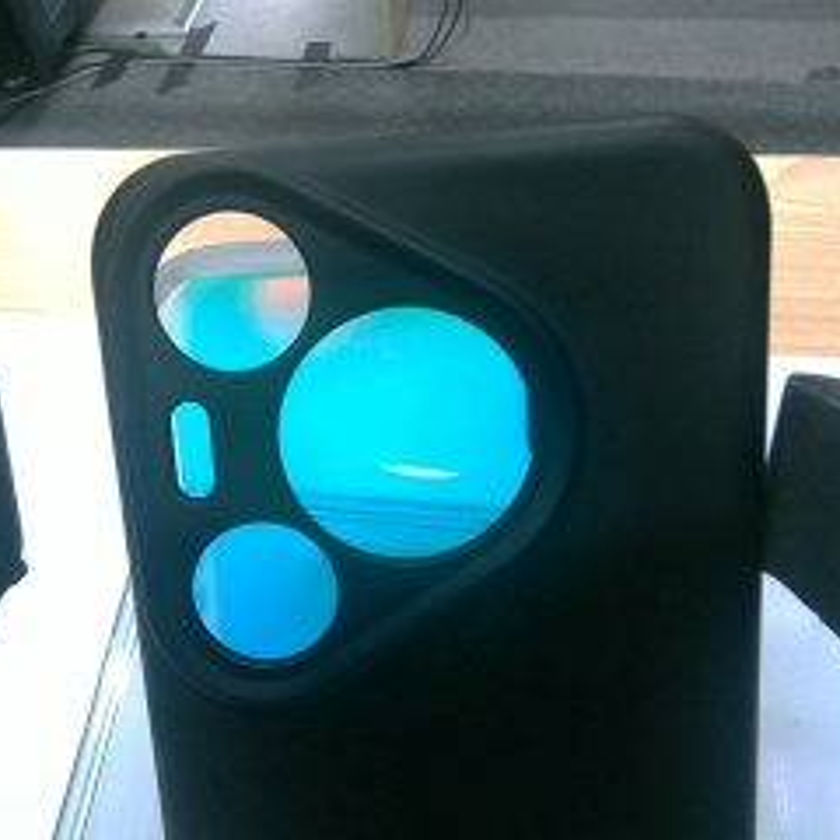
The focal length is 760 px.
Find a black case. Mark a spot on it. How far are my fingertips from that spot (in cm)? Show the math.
Where the fingertips would meet: at (391, 463), depth ≈ 11.2 cm
Black case: at (526, 222), depth ≈ 8.9 cm
Ahead = object depth − fingertip depth = 8.9 − 11.2 = -2.3 cm
Right of the fingertips ≈ 1.4 cm
Down from the fingertips ≈ -3.0 cm
Distance = √(ahead² + right² + down²) = √((-2.3)² + 1.4² + (-3.0)²) = 4.0 cm
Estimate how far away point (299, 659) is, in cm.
9.9
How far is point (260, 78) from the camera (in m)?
1.46
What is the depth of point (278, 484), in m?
0.10
